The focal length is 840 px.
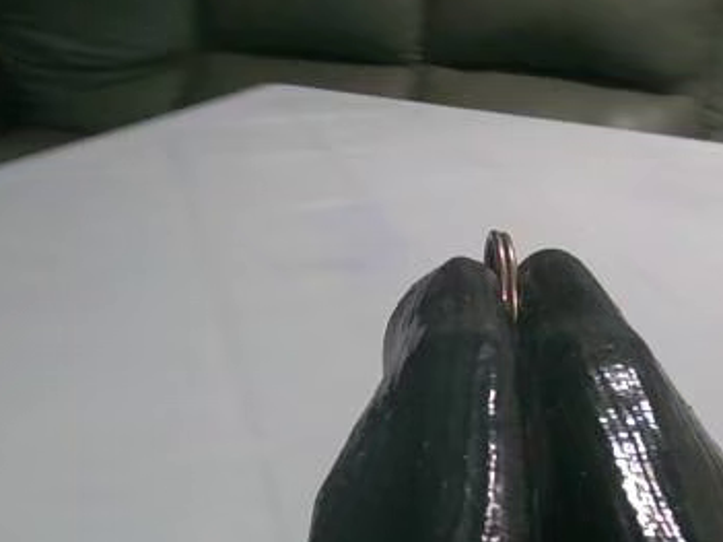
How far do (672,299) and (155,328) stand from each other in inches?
9.31

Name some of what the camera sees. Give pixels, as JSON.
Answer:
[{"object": "thin metal key ring", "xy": [501, 258]}]

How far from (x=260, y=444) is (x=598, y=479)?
8.87 inches

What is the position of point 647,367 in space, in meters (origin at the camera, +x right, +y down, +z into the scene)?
(0.025, 0.008, 0.070)

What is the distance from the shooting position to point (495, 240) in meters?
0.11

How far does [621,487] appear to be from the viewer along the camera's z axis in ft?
0.20

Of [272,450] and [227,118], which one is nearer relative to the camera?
[272,450]

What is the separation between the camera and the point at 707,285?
0.41m

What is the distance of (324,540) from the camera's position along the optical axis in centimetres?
6.4

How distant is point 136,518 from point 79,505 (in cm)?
1.8

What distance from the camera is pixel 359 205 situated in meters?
0.50

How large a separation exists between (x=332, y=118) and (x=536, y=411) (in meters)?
0.76

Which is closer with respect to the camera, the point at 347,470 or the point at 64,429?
the point at 347,470

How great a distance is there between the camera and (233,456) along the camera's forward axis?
27.1 cm

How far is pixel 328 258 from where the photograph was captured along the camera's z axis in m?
0.42

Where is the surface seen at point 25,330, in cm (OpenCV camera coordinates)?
(-13.5, 2.4, 34.9)

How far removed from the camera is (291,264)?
0.42 metres
